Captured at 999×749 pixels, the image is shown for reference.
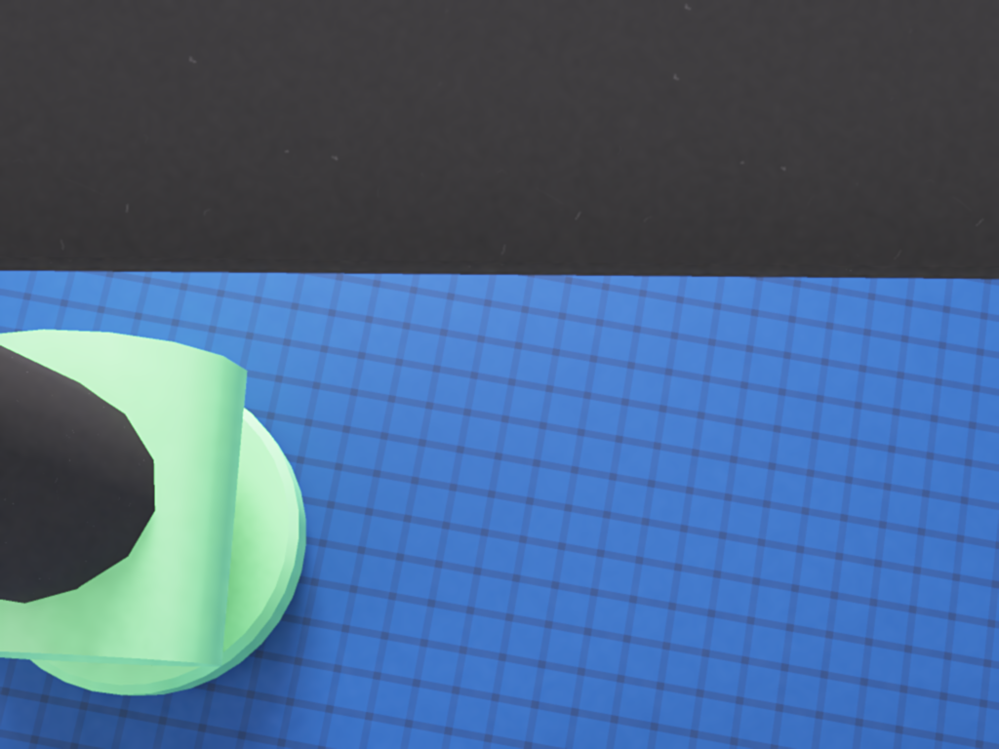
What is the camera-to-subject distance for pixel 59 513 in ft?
1.562

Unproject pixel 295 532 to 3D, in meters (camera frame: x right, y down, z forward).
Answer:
(-0.091, 0.070, 0.646)

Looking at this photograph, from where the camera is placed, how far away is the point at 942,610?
673 millimetres

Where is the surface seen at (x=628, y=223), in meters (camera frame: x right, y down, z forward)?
(0.016, -0.018, 0.178)

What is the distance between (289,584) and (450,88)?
1.682 ft

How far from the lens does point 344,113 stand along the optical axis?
0.158 m

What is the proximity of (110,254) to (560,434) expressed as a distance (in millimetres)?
524

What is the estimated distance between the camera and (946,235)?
0.188 m

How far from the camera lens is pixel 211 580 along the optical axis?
1.830ft

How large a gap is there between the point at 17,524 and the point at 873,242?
0.340 meters

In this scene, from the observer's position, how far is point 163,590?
536mm

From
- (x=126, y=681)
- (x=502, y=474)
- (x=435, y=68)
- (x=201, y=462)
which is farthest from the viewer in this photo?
(x=502, y=474)

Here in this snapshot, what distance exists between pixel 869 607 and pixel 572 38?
0.560 metres

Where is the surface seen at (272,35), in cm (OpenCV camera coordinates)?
(-2.4, -3.5, 15.2)

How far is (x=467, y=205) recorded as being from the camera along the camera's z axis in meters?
0.171

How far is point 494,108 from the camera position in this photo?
0.161 metres

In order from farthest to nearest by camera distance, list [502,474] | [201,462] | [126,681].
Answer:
1. [502,474]
2. [126,681]
3. [201,462]

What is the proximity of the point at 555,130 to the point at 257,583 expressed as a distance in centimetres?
50.2

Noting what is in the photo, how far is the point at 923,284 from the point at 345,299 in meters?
0.280

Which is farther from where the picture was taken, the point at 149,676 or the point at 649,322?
the point at 649,322

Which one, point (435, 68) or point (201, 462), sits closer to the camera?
point (435, 68)

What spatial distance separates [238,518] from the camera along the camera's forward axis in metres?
0.645

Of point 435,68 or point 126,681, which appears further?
point 126,681
